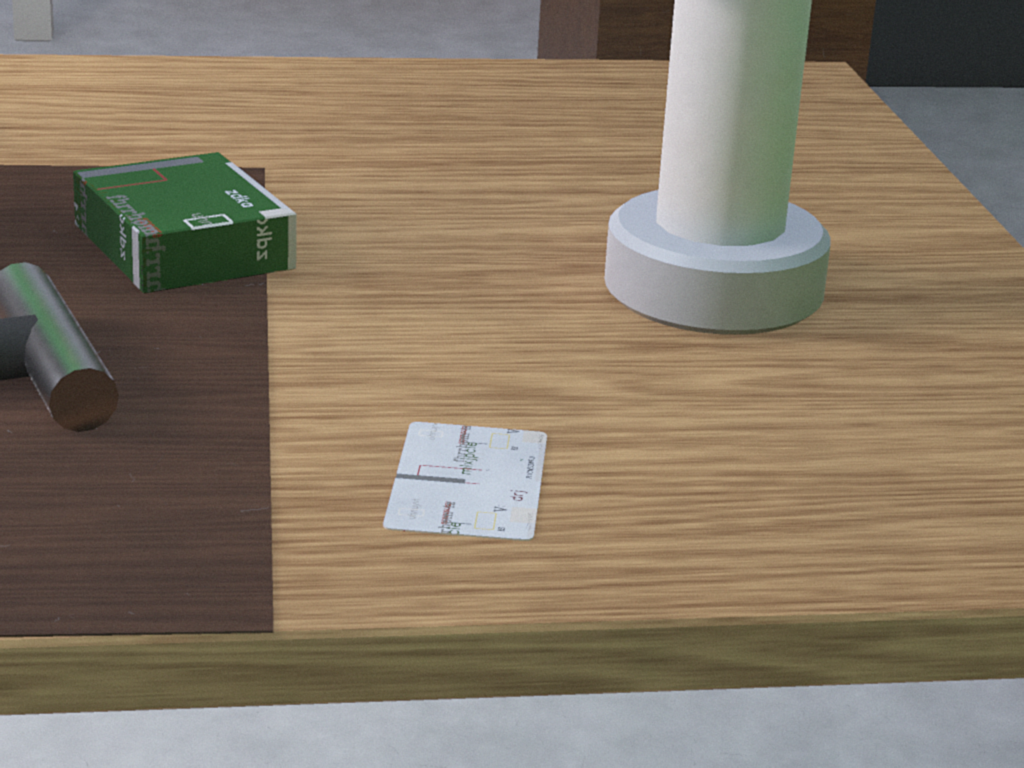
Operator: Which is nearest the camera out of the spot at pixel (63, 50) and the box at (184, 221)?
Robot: box at (184, 221)
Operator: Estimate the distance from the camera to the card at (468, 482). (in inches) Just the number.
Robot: 30.7
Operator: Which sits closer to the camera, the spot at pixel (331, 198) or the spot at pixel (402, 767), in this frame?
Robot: spot at pixel (331, 198)
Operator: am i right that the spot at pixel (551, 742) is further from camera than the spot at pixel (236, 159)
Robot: Yes.
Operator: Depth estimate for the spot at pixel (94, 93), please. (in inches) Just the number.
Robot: 46.3
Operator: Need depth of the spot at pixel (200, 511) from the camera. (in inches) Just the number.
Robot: 29.5
